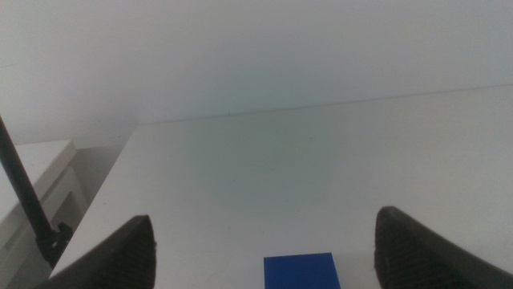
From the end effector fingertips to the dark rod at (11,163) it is 42.8 cm.
